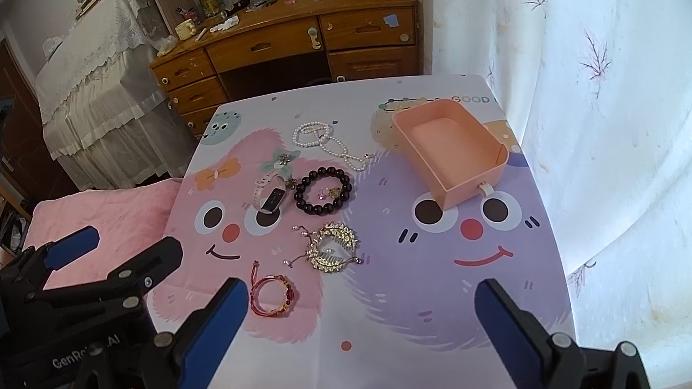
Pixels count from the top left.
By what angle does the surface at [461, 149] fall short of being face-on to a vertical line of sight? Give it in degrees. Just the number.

1

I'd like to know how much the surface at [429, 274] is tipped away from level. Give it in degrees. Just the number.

0

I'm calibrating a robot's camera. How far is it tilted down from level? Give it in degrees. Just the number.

54

